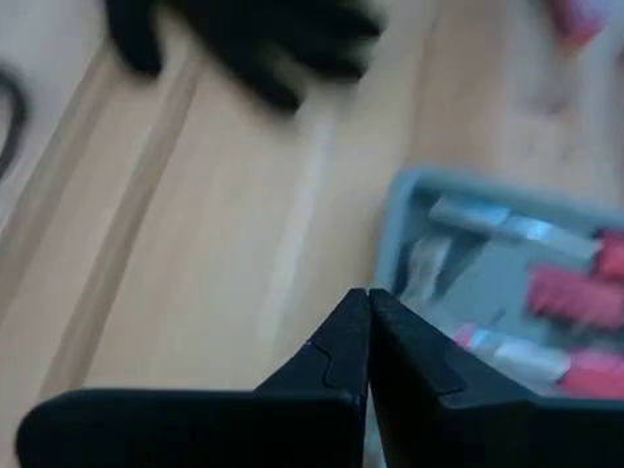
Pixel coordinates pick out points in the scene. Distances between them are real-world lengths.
Measure how far the spot at (90, 82) and the spot at (13, 314) are from each other.
Close to 0.119 m.
How far off is the spot at (213, 64) from whoever took this picture?
0.231 m from the camera.
what is distance of the spot at (13, 314) to the camera
The depth is 0.183 m.
The spot at (464, 316) or the spot at (427, 106), farther from camera?
That's the spot at (427, 106).
quick q: the spot at (178, 273) under 0.11 m from the cam?
no
Camera-to-spot at (11, 159) range?
Maybe 0.204 m.
